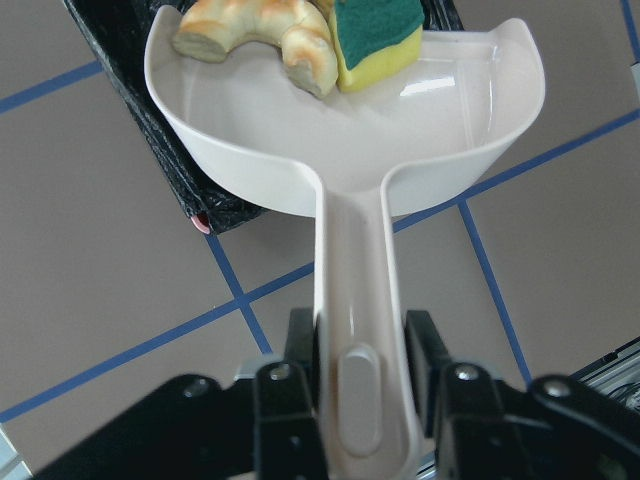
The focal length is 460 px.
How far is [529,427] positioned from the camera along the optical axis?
0.100 metres

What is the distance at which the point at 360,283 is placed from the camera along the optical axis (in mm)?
162

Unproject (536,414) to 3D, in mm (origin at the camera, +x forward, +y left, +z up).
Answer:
(98, -45, -37)

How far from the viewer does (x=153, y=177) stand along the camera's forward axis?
44.1cm

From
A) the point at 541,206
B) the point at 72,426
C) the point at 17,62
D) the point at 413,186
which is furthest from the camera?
the point at 541,206

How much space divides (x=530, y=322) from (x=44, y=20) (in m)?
0.568

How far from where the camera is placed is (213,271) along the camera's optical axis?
0.461m

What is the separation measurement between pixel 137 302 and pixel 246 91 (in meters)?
0.278

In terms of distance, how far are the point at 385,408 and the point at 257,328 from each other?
35.7 centimetres

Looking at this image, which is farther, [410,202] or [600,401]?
[410,202]

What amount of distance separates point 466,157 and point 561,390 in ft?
0.346

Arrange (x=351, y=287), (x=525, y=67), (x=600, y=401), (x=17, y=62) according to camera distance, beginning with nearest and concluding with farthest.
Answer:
(x=600, y=401), (x=351, y=287), (x=525, y=67), (x=17, y=62)

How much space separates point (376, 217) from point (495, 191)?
36.7 centimetres

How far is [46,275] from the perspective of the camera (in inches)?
17.05

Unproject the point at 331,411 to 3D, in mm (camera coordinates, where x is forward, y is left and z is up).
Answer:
(133, -2, -50)

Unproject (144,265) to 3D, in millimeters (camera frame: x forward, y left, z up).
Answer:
(448, 174, -26)

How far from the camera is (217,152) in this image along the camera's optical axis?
0.181 m

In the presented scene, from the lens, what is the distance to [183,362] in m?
0.464

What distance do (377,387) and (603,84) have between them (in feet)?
1.698

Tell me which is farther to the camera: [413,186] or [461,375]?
[413,186]

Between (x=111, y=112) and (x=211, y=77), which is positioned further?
(x=111, y=112)

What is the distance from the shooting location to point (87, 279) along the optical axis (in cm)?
44.0

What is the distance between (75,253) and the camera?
436mm
